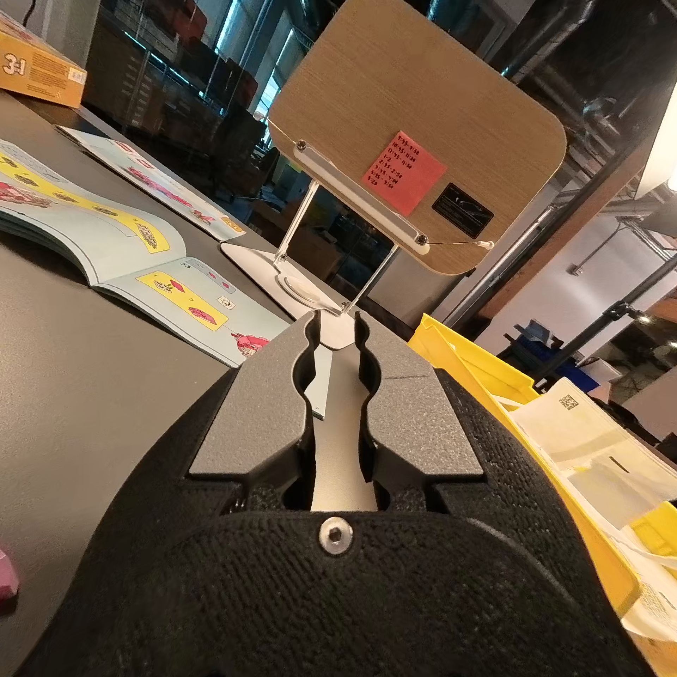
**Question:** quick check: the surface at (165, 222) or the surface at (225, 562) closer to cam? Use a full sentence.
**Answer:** When the surface at (165, 222) and the surface at (225, 562) are compared by distance to the camera, the closer is the surface at (225, 562).

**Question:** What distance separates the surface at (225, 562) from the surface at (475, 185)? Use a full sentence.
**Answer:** The surface at (225, 562) and the surface at (475, 185) are 17.1 inches apart.

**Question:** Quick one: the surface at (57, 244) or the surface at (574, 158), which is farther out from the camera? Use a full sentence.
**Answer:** Of the two, the surface at (574, 158) and the surface at (57, 244), the farther is the surface at (574, 158).

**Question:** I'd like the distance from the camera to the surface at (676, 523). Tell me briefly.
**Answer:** The surface at (676, 523) is at a depth of 9.6 inches.

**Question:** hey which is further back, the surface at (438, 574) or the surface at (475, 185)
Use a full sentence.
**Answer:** Given the surface at (438, 574) and the surface at (475, 185), the farther one from the lens is the surface at (475, 185).

